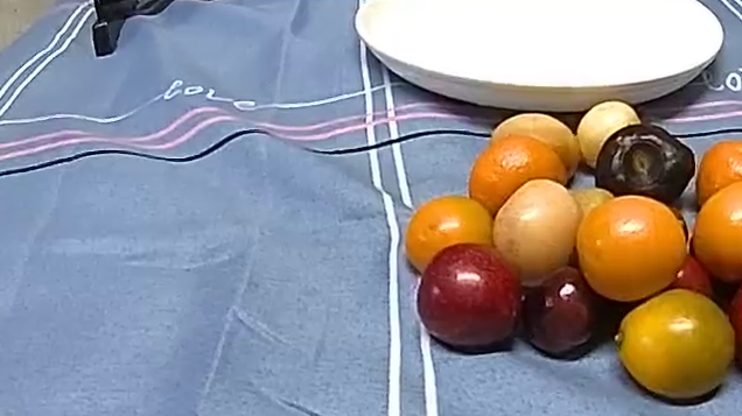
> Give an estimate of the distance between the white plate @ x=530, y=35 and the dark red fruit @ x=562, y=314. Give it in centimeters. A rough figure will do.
About 31 centimetres, straight-line.
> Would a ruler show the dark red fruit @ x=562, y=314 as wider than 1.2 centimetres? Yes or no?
Yes.
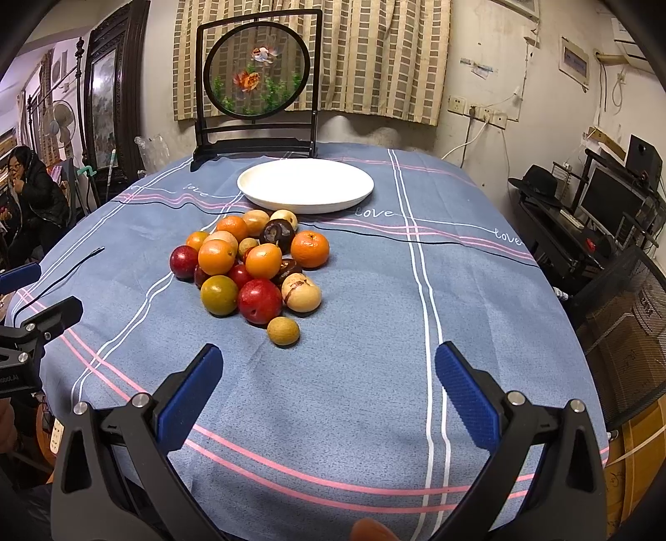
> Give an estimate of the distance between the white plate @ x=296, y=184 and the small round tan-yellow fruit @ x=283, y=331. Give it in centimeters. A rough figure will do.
About 36 centimetres, straight-line.
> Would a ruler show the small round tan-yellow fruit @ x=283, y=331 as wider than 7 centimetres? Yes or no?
No.
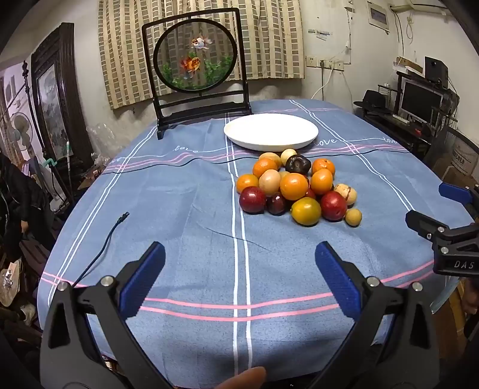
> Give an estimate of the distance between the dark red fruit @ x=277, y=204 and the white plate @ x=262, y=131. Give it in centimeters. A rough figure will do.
About 32 centimetres, straight-line.
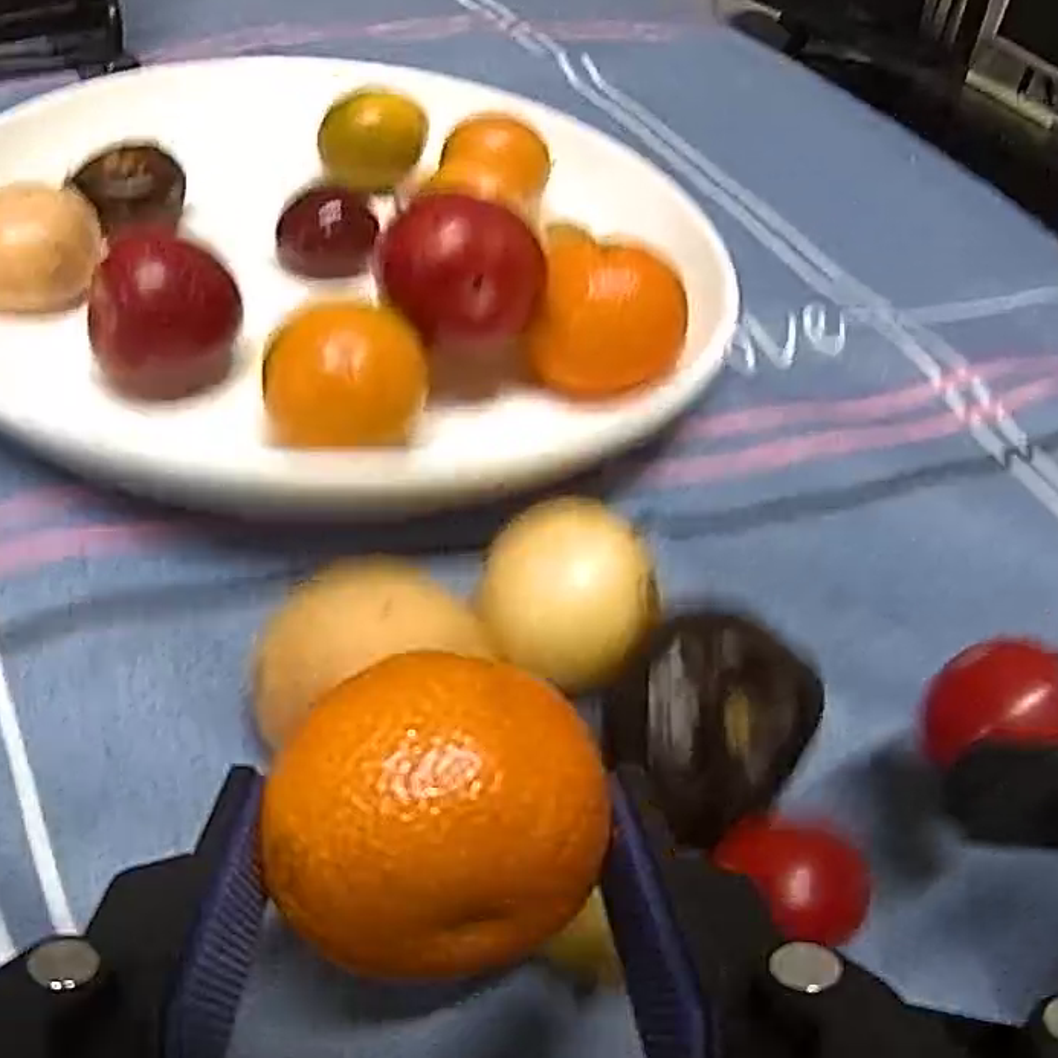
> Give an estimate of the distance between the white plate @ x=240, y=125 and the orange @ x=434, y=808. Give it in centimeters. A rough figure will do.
About 31 centimetres, straight-line.
